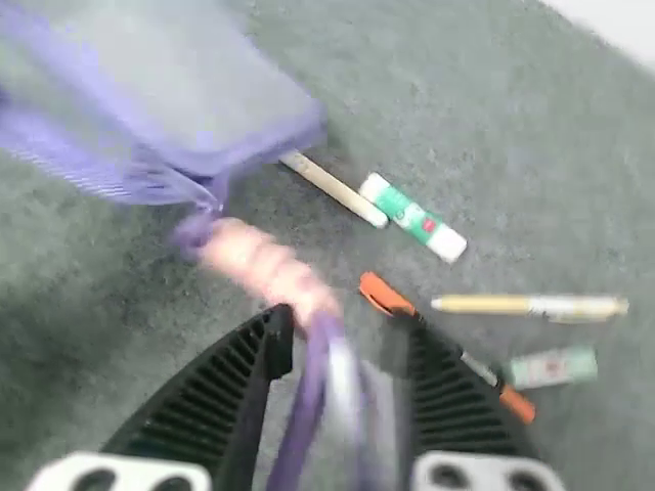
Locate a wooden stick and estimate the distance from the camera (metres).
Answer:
(332, 188), 0.328 metres

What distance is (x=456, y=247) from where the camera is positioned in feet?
1.06

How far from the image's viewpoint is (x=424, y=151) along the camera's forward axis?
35.5 centimetres

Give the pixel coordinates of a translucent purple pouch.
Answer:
(153, 82)

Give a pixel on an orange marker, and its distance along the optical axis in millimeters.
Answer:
(387, 296), 300 millimeters

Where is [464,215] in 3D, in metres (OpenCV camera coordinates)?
(0.093, -0.023, 0.341)

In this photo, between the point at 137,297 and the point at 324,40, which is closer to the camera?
the point at 137,297

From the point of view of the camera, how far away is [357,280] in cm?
31.1

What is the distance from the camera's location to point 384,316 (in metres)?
0.30

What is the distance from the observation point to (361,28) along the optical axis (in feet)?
1.28

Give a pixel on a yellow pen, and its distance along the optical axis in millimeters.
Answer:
[526, 304], 314 millimeters

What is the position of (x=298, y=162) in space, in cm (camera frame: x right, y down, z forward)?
(-2.9, -6.1, 33.3)

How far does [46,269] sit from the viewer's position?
286 mm

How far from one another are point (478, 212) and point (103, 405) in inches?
10.91

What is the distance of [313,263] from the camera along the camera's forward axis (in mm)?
311

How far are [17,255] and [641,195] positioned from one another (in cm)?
45.0

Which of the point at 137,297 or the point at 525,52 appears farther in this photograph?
the point at 525,52

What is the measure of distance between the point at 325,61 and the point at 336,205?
0.414 ft

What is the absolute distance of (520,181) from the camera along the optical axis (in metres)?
0.36

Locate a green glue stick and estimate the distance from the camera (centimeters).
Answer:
[412,217], 32.8 centimeters

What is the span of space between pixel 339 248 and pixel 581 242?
7.22 inches
